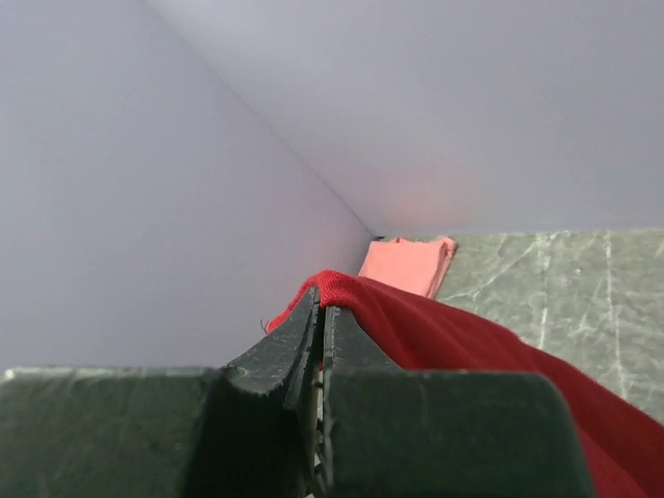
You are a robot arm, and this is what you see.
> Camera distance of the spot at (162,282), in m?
about 0.775 m
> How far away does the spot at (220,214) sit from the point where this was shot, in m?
about 0.858 m
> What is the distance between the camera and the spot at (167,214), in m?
about 0.784 m
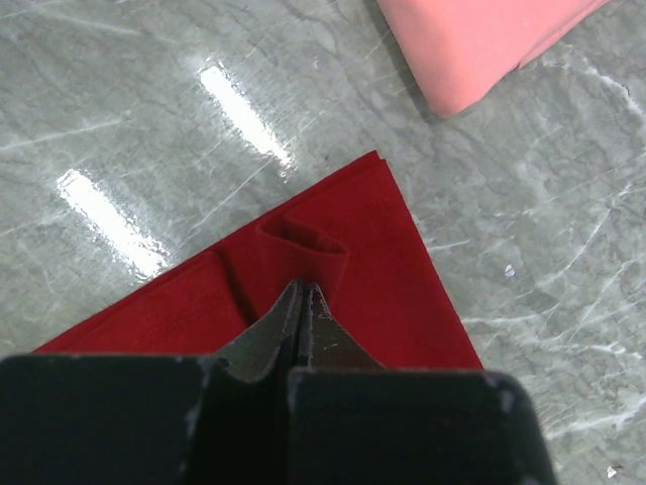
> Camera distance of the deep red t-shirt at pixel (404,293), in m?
about 0.216 m
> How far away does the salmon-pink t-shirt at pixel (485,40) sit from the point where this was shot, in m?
about 0.176 m
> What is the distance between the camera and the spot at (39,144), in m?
about 0.179 m
